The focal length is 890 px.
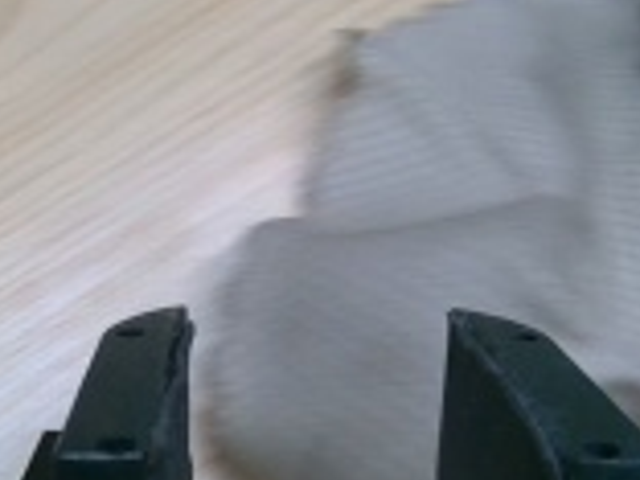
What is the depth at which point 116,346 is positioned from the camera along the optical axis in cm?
9.3

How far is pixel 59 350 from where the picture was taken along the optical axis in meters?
0.154

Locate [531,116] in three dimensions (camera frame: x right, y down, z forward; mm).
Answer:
(47, -27, 209)

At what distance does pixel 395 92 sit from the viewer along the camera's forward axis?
0.202 meters

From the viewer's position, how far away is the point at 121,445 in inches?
2.94

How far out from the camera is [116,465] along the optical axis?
0.072 metres

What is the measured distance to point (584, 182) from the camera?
20.0 cm

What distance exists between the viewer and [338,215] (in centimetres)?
18.1

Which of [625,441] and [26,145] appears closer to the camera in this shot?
[625,441]

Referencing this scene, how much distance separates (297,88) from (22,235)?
0.070 m

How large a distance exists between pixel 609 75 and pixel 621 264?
0.180ft

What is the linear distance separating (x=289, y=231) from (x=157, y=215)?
0.026m

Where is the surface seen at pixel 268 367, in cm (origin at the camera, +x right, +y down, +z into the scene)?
(-0.9, 2.2, 15.5)

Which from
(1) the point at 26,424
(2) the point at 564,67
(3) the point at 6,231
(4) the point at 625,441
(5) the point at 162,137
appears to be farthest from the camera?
(2) the point at 564,67

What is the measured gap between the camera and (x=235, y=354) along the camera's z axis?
15.7 centimetres

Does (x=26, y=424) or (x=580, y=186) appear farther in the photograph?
(x=580, y=186)

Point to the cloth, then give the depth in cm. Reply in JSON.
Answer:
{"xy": [592, 272], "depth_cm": 18.5}

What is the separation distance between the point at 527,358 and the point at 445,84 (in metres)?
0.125
